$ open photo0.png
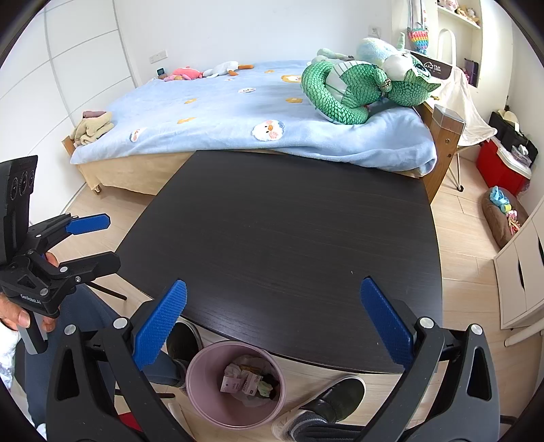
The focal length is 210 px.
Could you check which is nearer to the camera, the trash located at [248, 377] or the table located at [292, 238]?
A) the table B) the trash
A
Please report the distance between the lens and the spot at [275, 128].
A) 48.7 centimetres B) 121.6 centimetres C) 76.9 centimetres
A
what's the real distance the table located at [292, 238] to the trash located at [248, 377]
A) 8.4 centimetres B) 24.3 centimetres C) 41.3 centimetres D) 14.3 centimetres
C
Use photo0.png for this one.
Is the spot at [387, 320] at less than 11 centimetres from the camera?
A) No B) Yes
B
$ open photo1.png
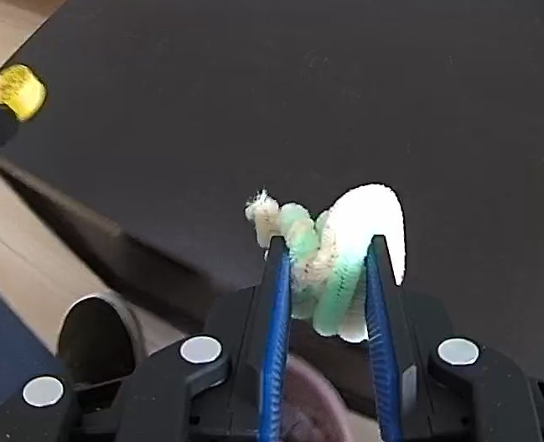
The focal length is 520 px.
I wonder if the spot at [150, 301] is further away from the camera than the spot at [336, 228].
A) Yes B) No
A
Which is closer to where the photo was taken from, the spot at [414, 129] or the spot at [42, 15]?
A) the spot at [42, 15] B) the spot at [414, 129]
B
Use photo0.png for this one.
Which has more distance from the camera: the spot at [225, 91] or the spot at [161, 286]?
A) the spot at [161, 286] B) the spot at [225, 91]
B
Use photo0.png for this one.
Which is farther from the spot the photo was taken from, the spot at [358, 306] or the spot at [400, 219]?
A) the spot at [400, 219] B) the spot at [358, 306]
A
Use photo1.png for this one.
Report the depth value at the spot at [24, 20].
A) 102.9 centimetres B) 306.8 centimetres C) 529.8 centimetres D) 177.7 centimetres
A
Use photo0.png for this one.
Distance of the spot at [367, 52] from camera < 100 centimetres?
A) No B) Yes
B
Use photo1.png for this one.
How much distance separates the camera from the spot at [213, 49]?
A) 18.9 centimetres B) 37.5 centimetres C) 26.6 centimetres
B
